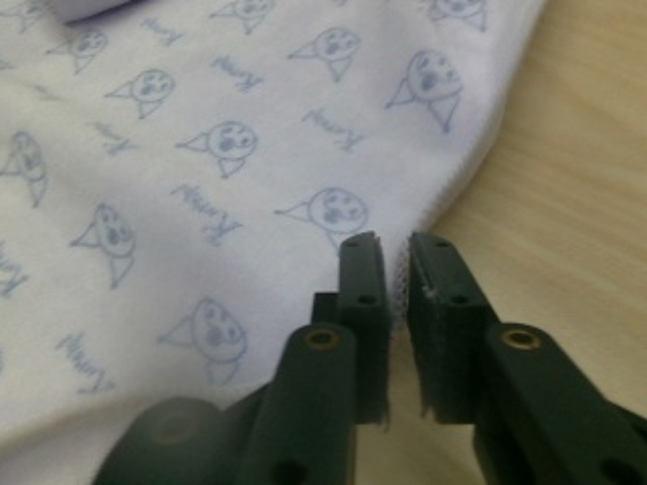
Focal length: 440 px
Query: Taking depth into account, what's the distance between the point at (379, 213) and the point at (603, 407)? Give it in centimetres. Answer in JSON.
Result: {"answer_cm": 9.1}
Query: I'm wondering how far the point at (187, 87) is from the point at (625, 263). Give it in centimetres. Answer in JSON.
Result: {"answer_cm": 18.1}
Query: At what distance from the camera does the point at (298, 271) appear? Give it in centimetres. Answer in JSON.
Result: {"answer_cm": 13.4}
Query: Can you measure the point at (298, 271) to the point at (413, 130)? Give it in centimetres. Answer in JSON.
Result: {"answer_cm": 6.6}
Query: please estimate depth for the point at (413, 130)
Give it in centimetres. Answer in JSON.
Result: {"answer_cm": 15.5}
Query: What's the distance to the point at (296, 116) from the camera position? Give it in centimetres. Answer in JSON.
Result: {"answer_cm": 17.3}
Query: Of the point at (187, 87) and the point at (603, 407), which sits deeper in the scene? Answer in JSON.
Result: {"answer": "point at (187, 87)"}
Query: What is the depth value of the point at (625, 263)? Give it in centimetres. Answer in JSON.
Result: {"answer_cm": 12.6}
